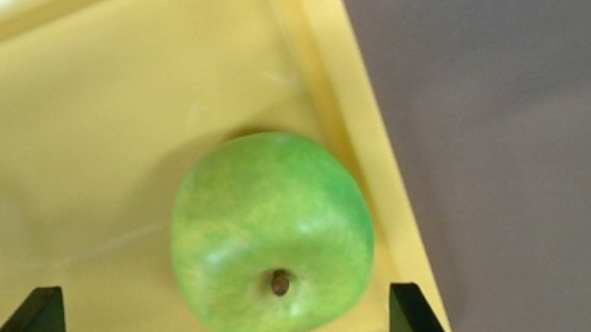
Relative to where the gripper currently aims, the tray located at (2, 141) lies 10.5 centimetres left and 2.9 centimetres up.
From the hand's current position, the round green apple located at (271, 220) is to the right.
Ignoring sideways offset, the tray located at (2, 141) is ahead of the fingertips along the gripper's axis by 8.5 centimetres.
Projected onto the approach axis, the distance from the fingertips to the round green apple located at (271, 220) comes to 2.7 centimetres.
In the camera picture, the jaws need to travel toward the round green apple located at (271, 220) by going up.
